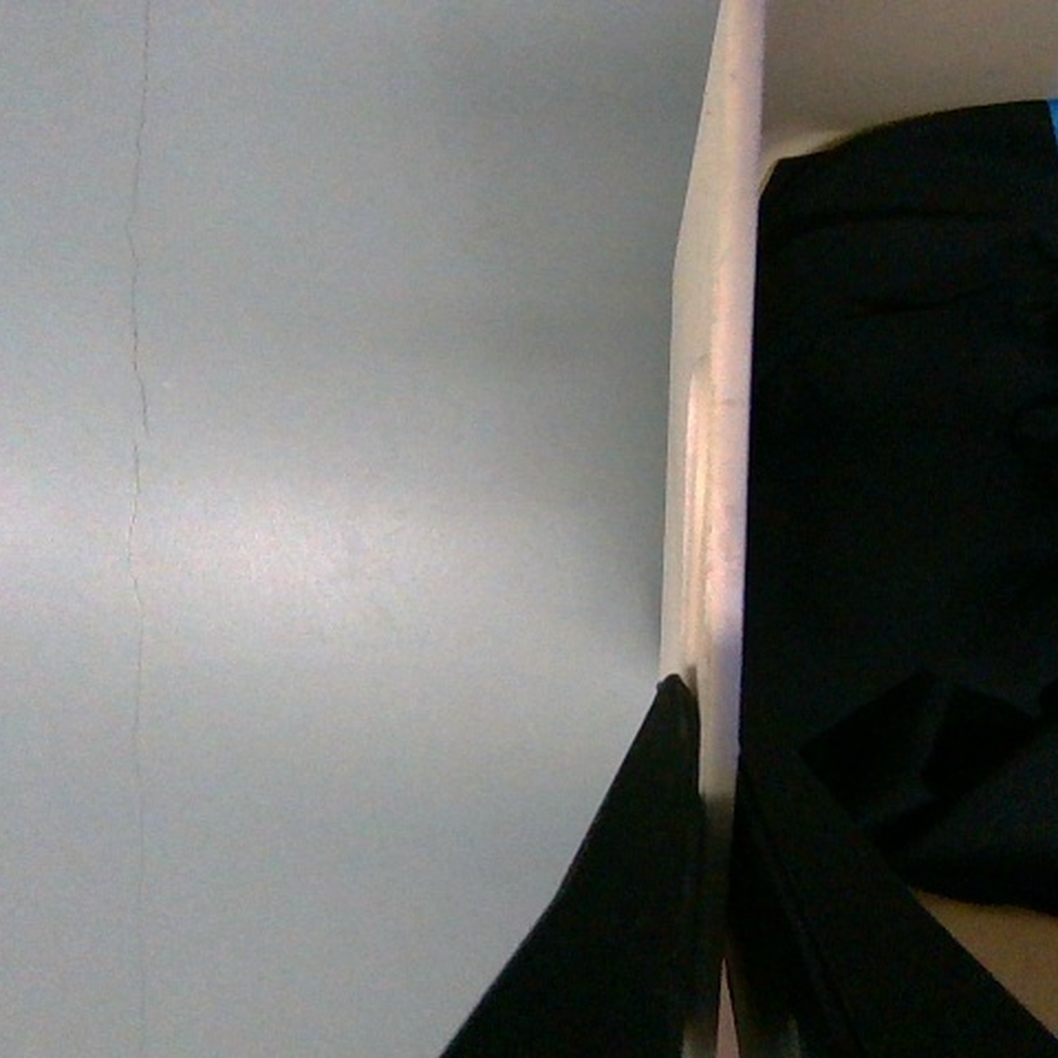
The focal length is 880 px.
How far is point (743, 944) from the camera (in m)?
0.079
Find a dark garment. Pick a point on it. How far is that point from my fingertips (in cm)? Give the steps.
Where the fingertips would meet: pixel (693, 702), depth ≈ 10.2 cm
Dark garment: pixel (1030, 508), depth ≈ 26.3 cm
Forward = object depth - fingertip depth = 26.3 - 10.2 = 16.1 cm
Right of the fingertips ≈ 11.8 cm
Down from the fingertips ≈ -2.9 cm
Total distance = √(forward² + right² + down²) = √(16.1² + 11.8² + (-2.9)²) = 20.2 cm
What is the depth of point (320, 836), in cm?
33.5
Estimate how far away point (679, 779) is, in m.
0.080
